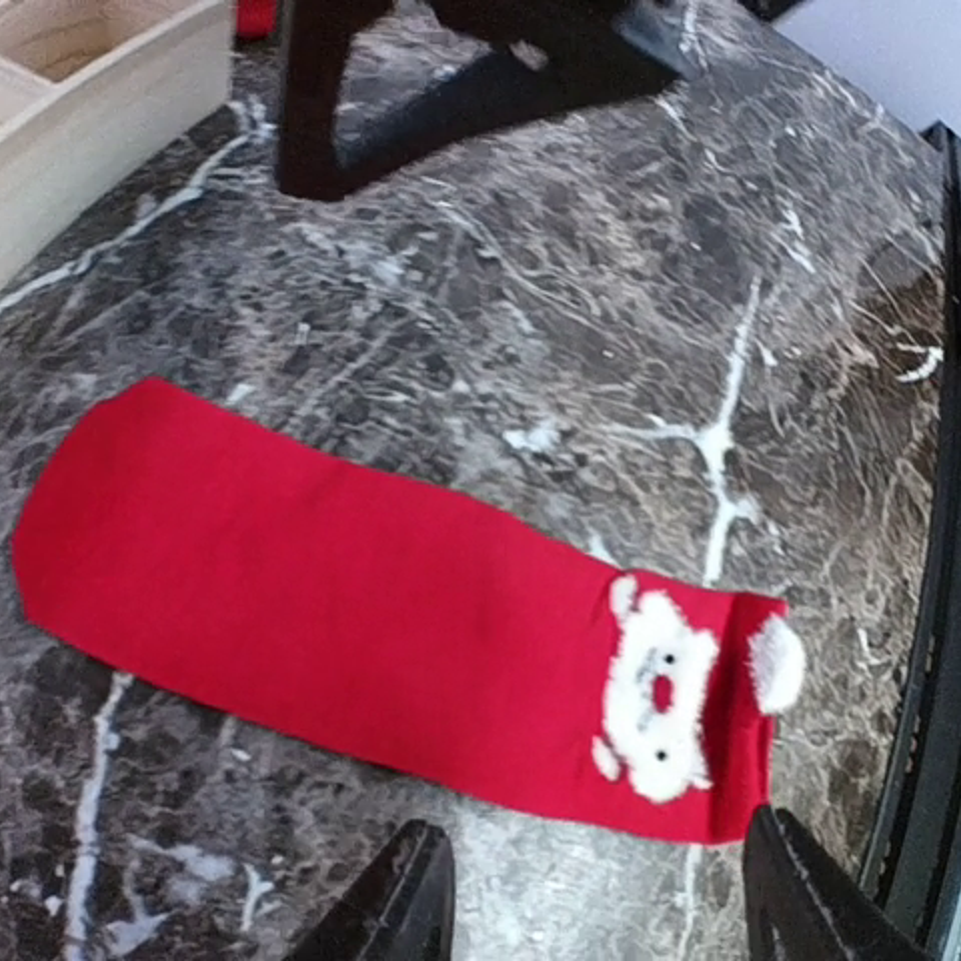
Compared with the pale wooden compartment tray at (x=77, y=89), is the red sock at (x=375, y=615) further right or left in the photo?
a: right b: left
a
Which vertical image direction gets the gripper out of the way of the pale wooden compartment tray at (x=77, y=89)?
a: down b: up
a
Does the pale wooden compartment tray at (x=77, y=89) need to move down or up in the image so that it reaches the red sock?
a: up b: down
b
